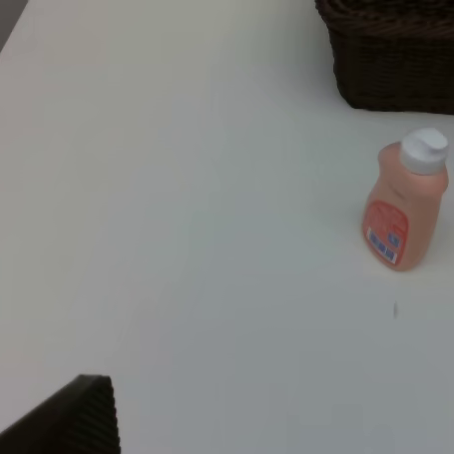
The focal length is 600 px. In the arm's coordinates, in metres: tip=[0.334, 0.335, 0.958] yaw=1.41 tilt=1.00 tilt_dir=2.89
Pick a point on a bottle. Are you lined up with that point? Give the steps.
Bottle: pixel (405, 205)
Going straight down, the gripper lands: below the picture
Gap right in the picture ~ 0.085 m
Gap up in the picture ~ 0.188 m
Picture right, in the arm's axes = (cos(yaw), sin(yaw)) = (cos(1.41), sin(1.41)) = (0.160, 0.987)
Picture up, in the arm's axes = (-sin(yaw), cos(yaw)) = (-0.987, 0.160)
Move = gap right * picture right + gap up * picture up = 0.085 * (0.160, 0.987) + 0.188 * (-0.987, 0.160) = (-0.172, 0.114) m
New position = tip + move = (0.334, 0.335) + (-0.172, 0.114) = (0.162, 0.449) m
Length of the move = sqrt((-0.172)**2 + 0.114**2) = 0.206 m
Lined up (within 0.02 m)? 0.206 >= 0.02, so no
